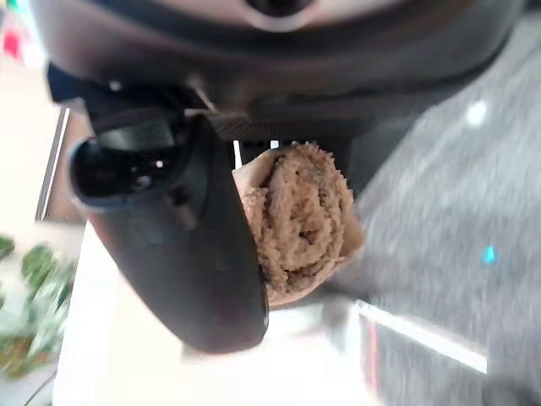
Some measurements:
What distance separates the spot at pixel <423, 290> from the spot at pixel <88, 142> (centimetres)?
~50.7 cm

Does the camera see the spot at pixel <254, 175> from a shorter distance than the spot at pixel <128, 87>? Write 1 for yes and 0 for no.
0

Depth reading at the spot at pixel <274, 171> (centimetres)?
~8.2 cm

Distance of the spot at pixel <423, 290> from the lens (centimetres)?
~43.3 cm

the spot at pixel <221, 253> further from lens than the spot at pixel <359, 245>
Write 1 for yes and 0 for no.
0

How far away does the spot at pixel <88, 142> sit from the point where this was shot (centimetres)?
~5.7 cm

